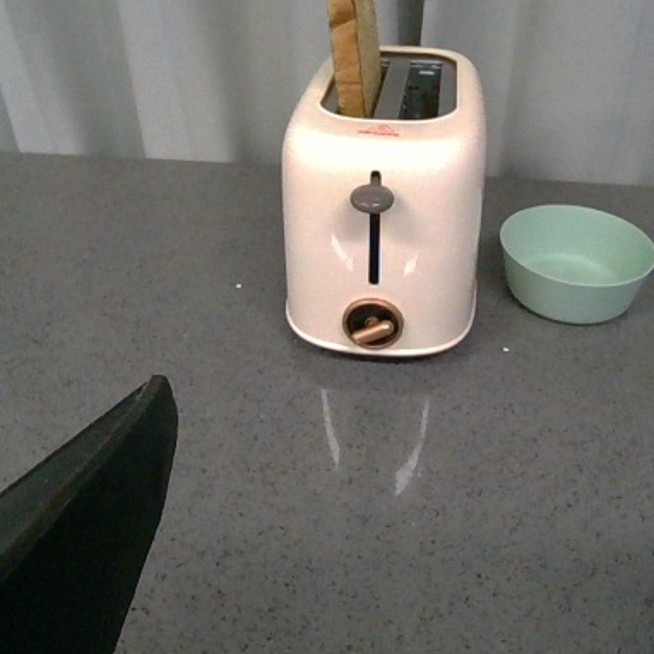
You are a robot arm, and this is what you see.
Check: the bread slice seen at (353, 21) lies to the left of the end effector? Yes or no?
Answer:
yes
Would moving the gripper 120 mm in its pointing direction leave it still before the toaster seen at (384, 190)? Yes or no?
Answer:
yes
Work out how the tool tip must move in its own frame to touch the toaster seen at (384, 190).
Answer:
It's 0.3 in to the left, 3.4 in down and 10.7 in forward.
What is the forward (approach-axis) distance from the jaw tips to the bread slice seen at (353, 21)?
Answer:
About 14.4 in along the axis.
